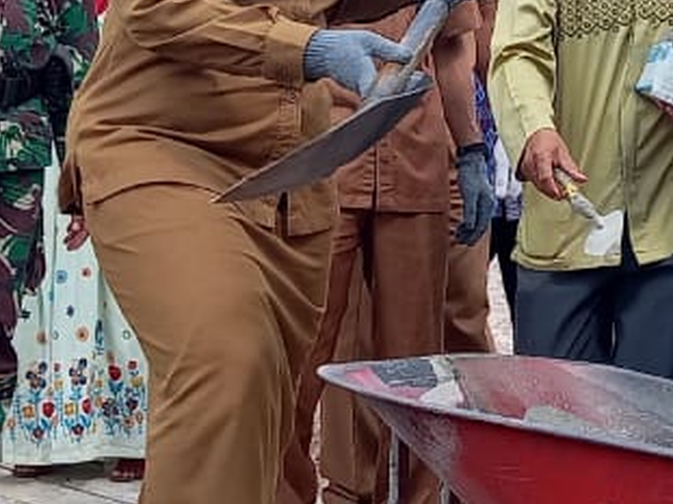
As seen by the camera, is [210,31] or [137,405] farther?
[137,405]

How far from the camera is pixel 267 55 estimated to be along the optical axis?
3.04m

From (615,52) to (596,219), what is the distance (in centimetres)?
38

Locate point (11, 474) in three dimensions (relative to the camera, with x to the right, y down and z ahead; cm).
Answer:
(-101, 69, 579)

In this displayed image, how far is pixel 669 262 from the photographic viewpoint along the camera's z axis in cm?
412

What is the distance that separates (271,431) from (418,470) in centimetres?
152

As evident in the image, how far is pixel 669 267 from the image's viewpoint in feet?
13.5

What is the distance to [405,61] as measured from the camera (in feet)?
9.54

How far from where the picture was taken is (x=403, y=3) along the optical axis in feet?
11.9

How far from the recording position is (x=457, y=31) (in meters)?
4.27

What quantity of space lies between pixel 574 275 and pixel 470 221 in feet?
0.88

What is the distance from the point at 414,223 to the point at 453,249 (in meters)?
0.26

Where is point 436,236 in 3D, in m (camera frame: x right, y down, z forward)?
(0.24, -0.04, 4.35)

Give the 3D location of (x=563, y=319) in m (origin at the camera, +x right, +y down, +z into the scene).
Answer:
(0.53, 0.15, 4.22)

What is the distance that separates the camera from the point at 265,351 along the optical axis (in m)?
3.04

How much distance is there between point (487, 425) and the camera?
2298 millimetres

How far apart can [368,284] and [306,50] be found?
145 centimetres

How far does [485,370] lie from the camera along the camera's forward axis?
2.72 m

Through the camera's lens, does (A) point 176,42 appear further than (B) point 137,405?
No

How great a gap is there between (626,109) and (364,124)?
143 centimetres
